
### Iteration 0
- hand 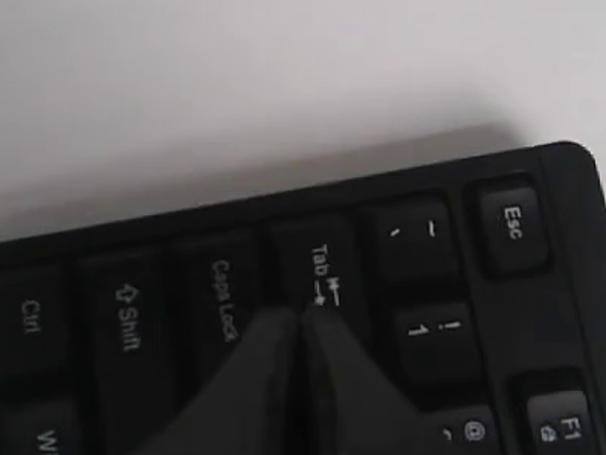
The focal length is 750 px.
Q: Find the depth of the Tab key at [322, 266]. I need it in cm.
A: 14.9 cm
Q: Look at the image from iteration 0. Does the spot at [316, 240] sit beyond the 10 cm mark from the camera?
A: yes
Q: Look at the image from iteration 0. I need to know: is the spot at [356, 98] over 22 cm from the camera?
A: no

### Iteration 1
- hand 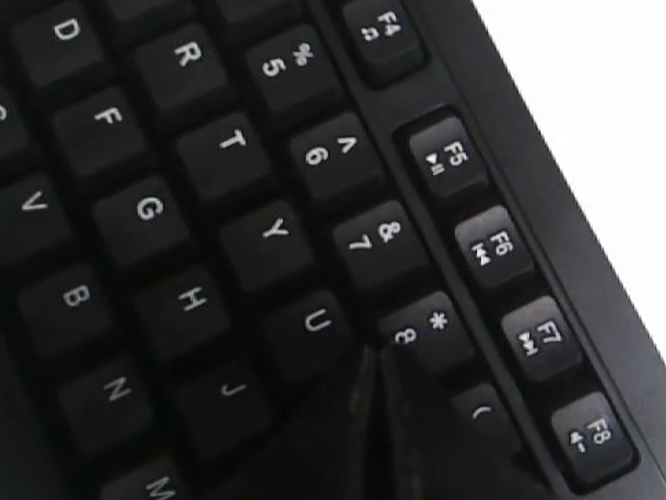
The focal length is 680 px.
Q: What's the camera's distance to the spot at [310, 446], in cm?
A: 8.0 cm
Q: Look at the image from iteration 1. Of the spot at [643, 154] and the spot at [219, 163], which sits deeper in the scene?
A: the spot at [643, 154]
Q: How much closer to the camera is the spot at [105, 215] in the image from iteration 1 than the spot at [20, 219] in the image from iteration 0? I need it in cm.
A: 3.9 cm
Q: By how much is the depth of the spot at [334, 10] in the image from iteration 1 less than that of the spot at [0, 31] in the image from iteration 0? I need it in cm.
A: 4.0 cm
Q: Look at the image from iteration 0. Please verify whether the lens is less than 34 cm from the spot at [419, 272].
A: yes
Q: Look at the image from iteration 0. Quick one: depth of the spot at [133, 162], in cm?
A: 17.2 cm
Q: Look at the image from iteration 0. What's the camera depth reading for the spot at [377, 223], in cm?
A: 15.0 cm
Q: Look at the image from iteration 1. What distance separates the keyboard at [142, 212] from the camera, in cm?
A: 13.1 cm
